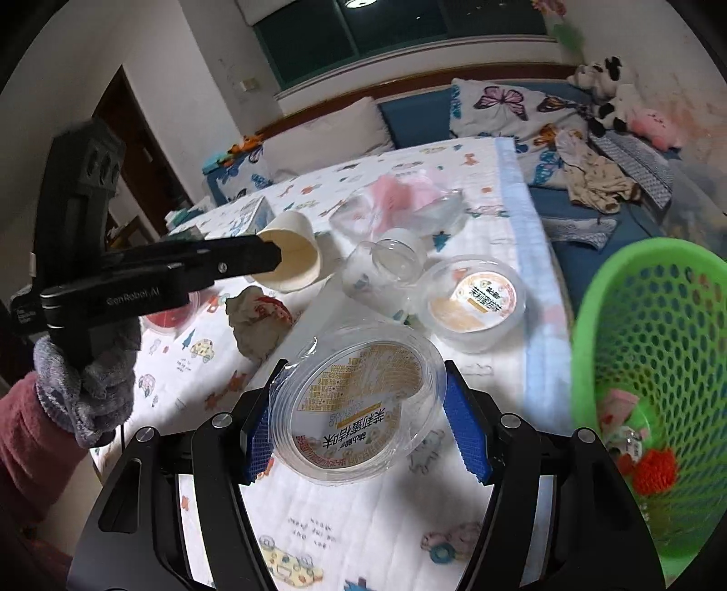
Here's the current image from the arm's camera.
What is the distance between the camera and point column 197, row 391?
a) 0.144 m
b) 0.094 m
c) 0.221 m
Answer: c
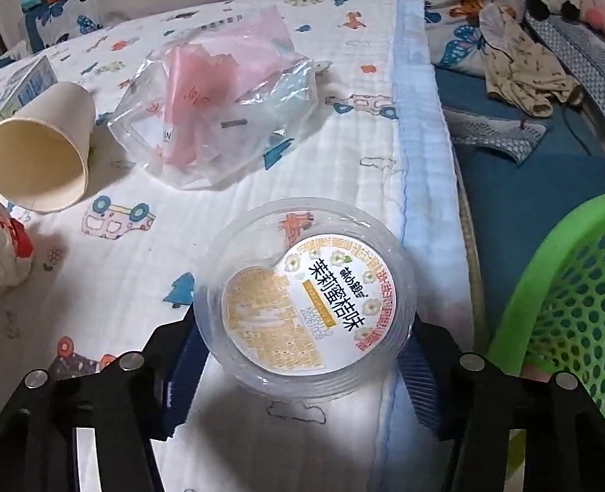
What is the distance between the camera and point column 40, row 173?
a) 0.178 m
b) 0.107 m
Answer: a
